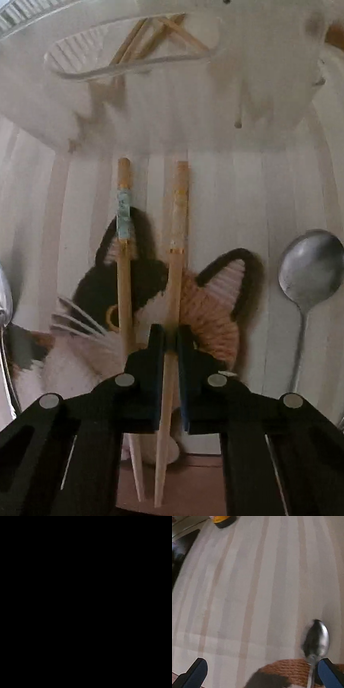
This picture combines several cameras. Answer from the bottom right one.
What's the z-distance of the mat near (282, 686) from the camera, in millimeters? 145
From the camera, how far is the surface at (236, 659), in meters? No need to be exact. 0.18
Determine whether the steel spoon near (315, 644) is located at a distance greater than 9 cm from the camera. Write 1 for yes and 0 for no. 1
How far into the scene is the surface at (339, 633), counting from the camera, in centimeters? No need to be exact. 15
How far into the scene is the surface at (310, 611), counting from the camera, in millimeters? 179
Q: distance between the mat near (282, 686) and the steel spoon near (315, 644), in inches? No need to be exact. 3
